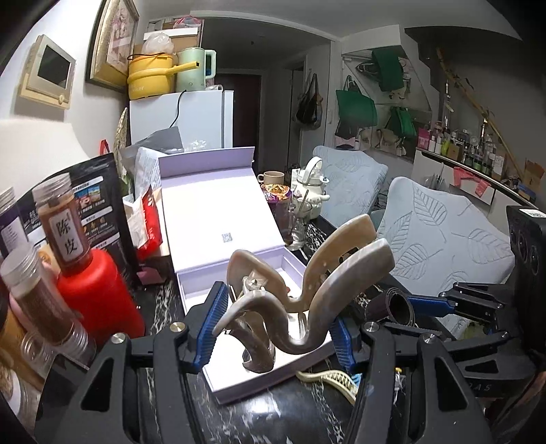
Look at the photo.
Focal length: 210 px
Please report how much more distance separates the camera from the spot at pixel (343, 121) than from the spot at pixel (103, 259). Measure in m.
1.485
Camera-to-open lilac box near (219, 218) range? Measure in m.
0.409
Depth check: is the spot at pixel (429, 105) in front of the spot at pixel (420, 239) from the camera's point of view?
No
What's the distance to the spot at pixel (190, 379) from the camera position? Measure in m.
0.224
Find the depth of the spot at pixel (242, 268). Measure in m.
0.118
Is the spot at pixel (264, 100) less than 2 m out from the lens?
No
